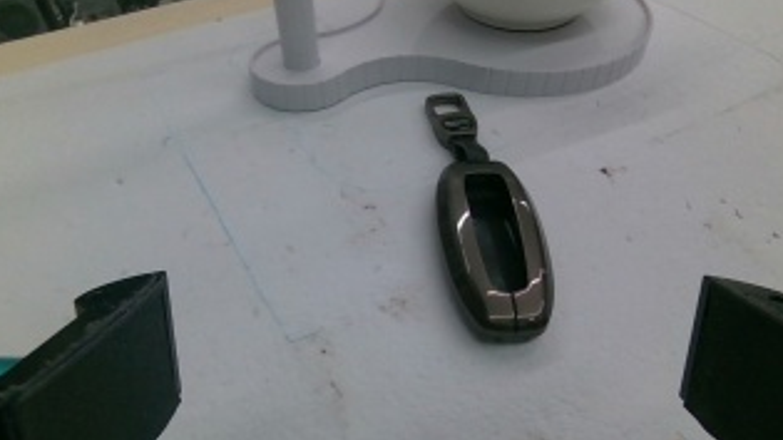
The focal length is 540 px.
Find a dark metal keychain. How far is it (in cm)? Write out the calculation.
Position in the image: (493, 247)
Opposite edges: (440, 227), (531, 204)
Apparent size = sqrt((531 - 440)**2 + (227 - 204)**2) = 94 px
Real size ~ 3.9 cm
Depth = focal length * real size / apparent size = 540 * 3.9 / 94 = 22.4 cm
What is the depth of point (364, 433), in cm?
17.5
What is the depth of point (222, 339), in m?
0.20
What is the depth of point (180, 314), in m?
0.21
